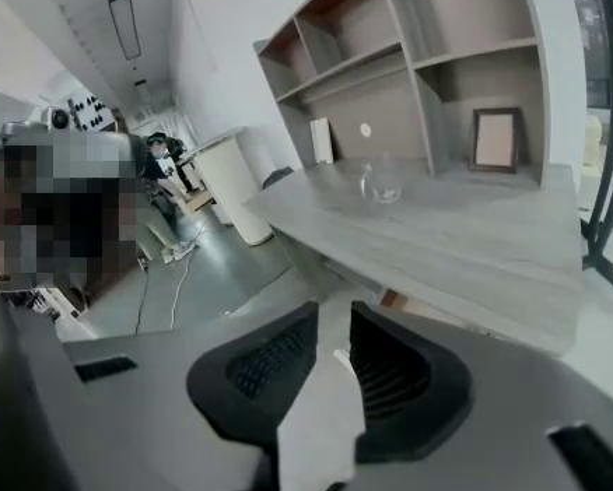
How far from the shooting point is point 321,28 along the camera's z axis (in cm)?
44.4

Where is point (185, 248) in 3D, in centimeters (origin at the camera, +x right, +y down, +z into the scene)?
(-114.9, 6.0, 194.5)

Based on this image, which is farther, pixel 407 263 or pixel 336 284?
pixel 336 284

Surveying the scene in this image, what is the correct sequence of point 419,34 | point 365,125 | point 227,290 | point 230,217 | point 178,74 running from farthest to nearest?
1. point 178,74
2. point 230,217
3. point 227,290
4. point 365,125
5. point 419,34

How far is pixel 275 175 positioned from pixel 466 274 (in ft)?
4.53

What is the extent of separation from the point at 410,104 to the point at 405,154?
17.8 cm

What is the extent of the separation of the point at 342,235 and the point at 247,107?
54.77 inches

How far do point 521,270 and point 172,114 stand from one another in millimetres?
6049

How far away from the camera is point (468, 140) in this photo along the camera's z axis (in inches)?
16.14

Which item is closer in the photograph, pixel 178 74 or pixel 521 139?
pixel 521 139

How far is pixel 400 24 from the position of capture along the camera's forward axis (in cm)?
24.8

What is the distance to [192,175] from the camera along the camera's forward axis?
5.846ft

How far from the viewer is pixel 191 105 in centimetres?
276.3

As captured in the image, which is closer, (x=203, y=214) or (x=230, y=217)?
(x=230, y=217)

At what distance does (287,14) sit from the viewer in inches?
20.96

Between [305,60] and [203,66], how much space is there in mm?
1596

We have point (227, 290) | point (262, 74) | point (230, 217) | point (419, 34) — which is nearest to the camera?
point (419, 34)

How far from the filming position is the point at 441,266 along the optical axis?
0.27 metres

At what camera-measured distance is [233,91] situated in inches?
52.00

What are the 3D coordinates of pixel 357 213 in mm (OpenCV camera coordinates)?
(117, -72, 472)

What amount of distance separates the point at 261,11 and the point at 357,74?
653 mm

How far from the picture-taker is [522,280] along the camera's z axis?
187 mm

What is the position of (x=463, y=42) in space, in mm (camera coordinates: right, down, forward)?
(342, -439, 248)
